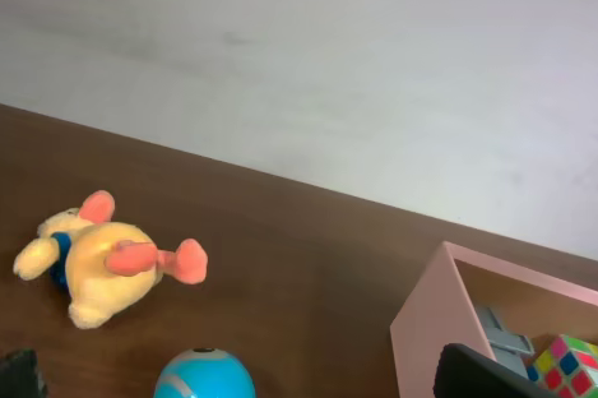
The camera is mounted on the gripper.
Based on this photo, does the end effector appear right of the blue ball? yes
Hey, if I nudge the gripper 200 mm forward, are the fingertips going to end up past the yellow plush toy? yes
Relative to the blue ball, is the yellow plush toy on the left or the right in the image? left
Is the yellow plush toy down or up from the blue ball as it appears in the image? up
